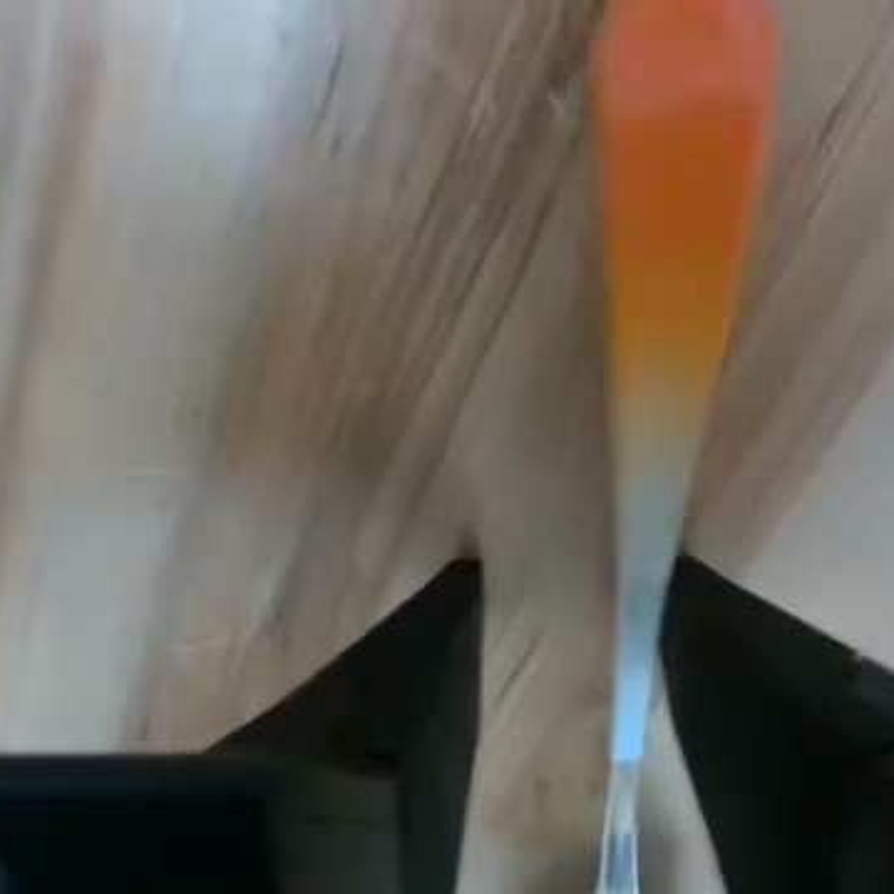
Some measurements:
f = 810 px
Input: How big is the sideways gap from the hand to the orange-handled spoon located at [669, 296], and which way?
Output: Right: 8 mm.
